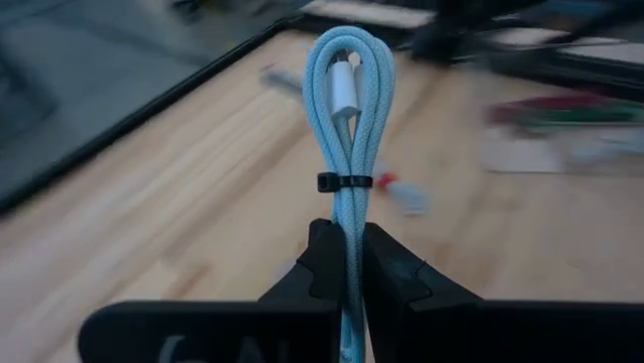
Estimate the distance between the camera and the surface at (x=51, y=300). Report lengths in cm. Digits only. 35.3
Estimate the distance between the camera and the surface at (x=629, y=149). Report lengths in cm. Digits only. 41.8
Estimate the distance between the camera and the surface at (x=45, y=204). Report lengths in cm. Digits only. 45.6
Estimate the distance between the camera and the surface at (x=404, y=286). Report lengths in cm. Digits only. 6.6
